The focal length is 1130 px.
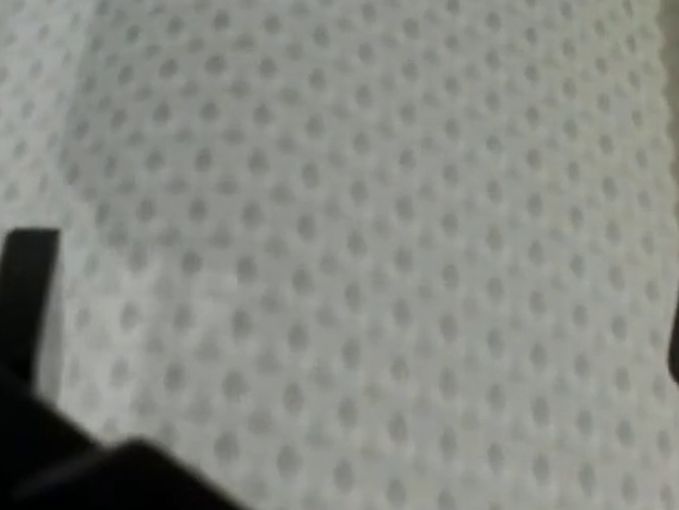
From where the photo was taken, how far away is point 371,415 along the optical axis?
180 millimetres

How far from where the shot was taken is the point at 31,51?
22.1cm

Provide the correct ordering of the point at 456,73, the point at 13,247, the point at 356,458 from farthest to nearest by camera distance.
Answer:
the point at 456,73 > the point at 356,458 > the point at 13,247

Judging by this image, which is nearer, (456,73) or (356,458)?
(356,458)

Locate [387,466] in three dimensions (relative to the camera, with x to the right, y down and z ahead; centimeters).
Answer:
(0.7, 3.2, 17.9)

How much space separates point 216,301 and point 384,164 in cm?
3.9

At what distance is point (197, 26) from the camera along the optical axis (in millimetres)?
202

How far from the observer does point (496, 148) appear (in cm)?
20.9

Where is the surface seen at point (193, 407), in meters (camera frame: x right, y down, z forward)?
(-0.023, 0.023, 0.175)

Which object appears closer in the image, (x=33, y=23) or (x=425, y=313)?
(x=425, y=313)

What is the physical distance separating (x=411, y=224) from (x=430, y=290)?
12 mm

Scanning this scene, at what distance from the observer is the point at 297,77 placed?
19.8 centimetres

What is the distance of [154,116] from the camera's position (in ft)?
0.644

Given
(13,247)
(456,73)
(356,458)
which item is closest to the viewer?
(13,247)

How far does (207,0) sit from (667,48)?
0.101 m

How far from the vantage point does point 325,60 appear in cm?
20.1

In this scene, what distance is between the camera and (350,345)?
18.3 cm

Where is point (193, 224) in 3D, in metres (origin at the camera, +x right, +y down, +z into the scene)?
(-0.024, -0.005, 0.185)

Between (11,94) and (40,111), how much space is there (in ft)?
0.040

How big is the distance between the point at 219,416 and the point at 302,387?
1.4 cm

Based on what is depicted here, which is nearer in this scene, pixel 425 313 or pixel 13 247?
pixel 13 247

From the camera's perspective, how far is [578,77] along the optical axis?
226 mm
